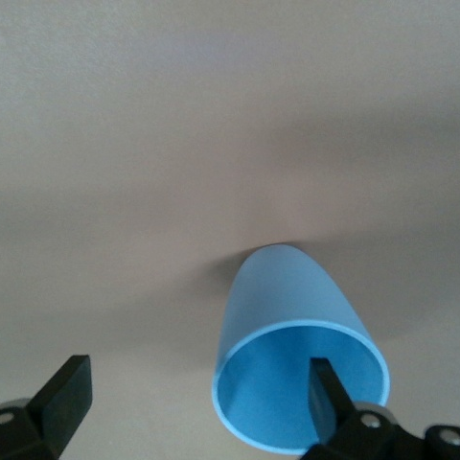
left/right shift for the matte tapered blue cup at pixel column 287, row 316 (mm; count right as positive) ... 35
